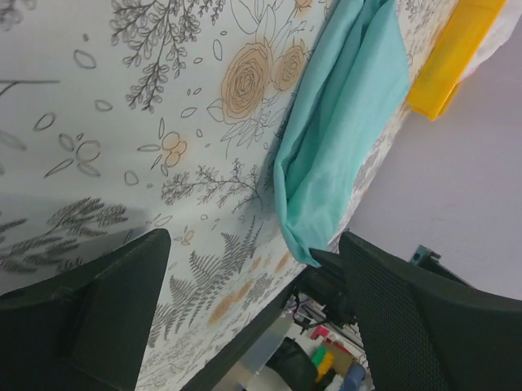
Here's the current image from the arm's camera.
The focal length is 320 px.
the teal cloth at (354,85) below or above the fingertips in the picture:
above
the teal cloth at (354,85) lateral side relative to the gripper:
right
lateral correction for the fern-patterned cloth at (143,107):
left
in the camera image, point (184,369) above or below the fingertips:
below
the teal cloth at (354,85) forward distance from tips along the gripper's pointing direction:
4.1 in
